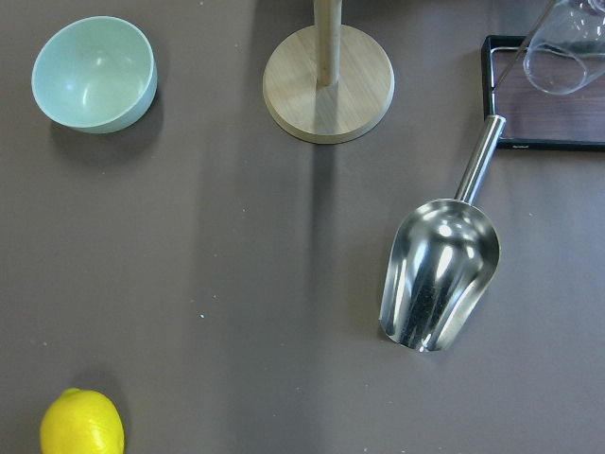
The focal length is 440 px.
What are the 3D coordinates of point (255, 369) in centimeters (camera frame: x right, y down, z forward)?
(-4.7, 14.2, 43.2)

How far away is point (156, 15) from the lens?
546mm

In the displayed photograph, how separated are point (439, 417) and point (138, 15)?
1.878ft

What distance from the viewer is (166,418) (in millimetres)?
426

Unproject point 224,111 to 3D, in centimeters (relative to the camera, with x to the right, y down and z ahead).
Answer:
(-9.2, -13.3, 50.6)

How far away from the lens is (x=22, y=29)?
554 mm

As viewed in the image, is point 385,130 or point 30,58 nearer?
point 385,130

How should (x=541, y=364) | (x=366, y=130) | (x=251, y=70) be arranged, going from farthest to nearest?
1. (x=251, y=70)
2. (x=366, y=130)
3. (x=541, y=364)

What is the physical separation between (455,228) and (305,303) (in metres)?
0.164

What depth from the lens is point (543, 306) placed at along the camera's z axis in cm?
43.0

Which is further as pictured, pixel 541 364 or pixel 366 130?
pixel 366 130

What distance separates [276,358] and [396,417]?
0.127 metres

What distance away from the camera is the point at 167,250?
0.469m

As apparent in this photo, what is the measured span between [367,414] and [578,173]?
33.1 cm

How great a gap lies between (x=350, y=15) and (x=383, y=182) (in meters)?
0.216

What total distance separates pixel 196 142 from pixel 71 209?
0.157 metres

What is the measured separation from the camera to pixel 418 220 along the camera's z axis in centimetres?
41.7

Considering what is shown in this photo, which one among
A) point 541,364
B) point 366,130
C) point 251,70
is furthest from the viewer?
point 251,70

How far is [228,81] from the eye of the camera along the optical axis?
0.516 m

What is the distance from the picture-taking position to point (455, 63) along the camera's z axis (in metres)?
0.502

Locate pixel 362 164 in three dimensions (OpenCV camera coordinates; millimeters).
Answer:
(64, -67, 479)

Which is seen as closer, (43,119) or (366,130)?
(366,130)

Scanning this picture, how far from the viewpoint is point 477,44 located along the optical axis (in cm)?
50.6
